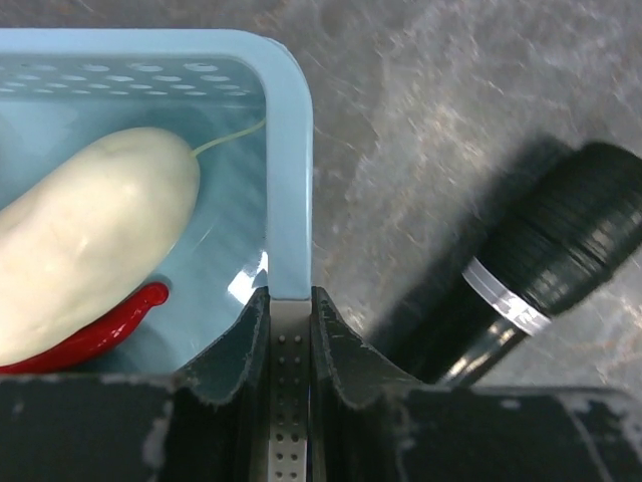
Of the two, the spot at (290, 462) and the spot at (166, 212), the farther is the spot at (166, 212).
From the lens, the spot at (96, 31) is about 10.8 cm away.
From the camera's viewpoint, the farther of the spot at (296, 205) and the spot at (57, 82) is the spot at (57, 82).
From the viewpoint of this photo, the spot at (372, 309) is 20.5 cm away.
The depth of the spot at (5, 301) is 13.8 cm.
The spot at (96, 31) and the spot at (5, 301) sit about 9.3 cm from each other.
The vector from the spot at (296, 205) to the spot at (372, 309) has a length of 11.2 cm.
